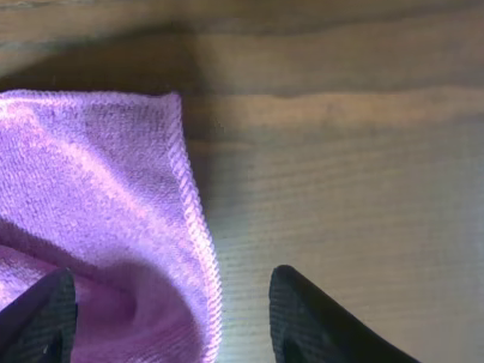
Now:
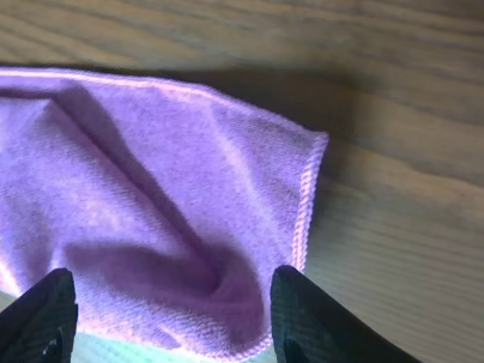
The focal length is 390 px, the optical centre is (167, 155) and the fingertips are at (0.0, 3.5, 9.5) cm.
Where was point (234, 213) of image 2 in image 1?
[118, 222]
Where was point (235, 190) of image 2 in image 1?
[108, 196]
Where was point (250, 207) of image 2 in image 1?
[132, 210]
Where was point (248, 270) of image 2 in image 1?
[160, 277]
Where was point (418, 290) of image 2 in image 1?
[327, 216]
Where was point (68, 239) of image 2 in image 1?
out of view
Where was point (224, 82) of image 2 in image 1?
[41, 76]
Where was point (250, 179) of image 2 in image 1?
[115, 180]
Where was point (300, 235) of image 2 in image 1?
[194, 224]
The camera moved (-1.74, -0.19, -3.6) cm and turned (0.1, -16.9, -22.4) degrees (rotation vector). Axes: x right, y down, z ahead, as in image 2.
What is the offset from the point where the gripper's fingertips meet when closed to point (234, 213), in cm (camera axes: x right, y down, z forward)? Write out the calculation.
Same point in image 1: (118, 222)
Lens distortion: small
Corrected for the turn = (118, 222) rotated by (-0.1, 16.9, 22.4) degrees = (209, 221)
Shift in x = 209 − 234 = -25 px
Pixels from centre = 209 − 167 = 42 px
Depth = (focal length × move right − pixels from centre × move ahead) / shift = (390 × (-1.74) − 42 × (-3.6)) / (-25) = (-678.6 − (-151.2)) / (-25) = -527.4 / (-25) = 21.1 cm
Right of the camera = (x − centre x) × depth / focal length = (234 − 167) × 21.1 / 390 = 3.6 cm
Down from the camera = (y − centre y) × depth / focal length = (213 − 155) × 21.1 / 390 = 3.1 cm
From the fingertips = (right, down, depth) − fingertips = (3.6, 3.1, 21.1) − (0.0, 3.5, 9.5) = (3.6, -0.4, 11.6) cm
Between the fingers? no
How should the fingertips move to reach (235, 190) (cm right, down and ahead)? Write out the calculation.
Same point in image 1: (108, 196)
Lens distortion: small
Corrected for the turn = (108, 196) rotated by (-0.1, 16.9, 22.4) degrees = (210, 193)
Shift in x = 210 − 235 = -25 px
Pixels from centre = 210 − 167 = 43 px
Depth = (focal length × move right − pixels from centre × move ahead) / shift = (390 × (-1.74) − 43 × (-3.6)) / (-25) = (-678.6 − (-154.8)) / (-25) = -523.8 / (-25) = 21.0 cm
Right of the camera = (x − centre x) × depth / focal length = (235 − 167) × 21.0 / 390 = 3.7 cm
Down from the camera = (y − centre y) × depth / focal length = (190 − 155) × 21.0 / 390 = 1.9 cm
From the fingertips = (right, down, depth) − fingertips = (3.7, 1.9, 21.0) − (0.0, 3.5, 9.5) = (3.7, -1.6, 11.5) cm
Between the fingers? no
